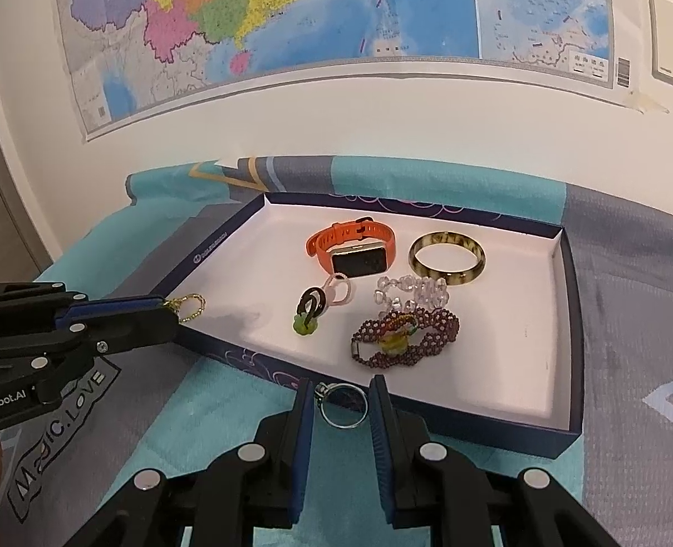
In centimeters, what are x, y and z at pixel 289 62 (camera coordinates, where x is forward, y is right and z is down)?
(33.6, -5.4, -24.4)

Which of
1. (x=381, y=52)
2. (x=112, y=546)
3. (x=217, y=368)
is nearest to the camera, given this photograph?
(x=112, y=546)

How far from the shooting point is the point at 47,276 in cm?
37.8

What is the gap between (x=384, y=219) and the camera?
1.010 ft

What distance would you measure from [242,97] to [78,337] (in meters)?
0.380

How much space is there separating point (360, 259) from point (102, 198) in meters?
0.754

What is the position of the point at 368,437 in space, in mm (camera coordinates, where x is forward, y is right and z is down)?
(164, 17, 86)

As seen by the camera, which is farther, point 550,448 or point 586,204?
point 586,204

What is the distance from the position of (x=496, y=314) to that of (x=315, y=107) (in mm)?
295

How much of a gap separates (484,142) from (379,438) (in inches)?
12.31

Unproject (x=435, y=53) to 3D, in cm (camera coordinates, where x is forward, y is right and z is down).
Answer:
(27.2, 9.4, -21.6)

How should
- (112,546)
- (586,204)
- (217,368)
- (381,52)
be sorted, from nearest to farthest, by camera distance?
(112,546), (217,368), (586,204), (381,52)

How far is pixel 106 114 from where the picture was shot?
50.9 centimetres

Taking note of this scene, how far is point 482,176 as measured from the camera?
0.311 metres

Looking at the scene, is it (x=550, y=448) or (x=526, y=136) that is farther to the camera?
(x=526, y=136)

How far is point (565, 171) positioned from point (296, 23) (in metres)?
0.322

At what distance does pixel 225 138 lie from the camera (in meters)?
0.438

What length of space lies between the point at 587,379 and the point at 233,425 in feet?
0.719

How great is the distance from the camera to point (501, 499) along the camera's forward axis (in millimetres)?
59

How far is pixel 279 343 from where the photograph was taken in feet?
0.736

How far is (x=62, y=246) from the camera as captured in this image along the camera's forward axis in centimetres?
107.4

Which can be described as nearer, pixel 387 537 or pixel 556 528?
pixel 556 528

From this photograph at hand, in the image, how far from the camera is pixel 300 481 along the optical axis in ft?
0.235
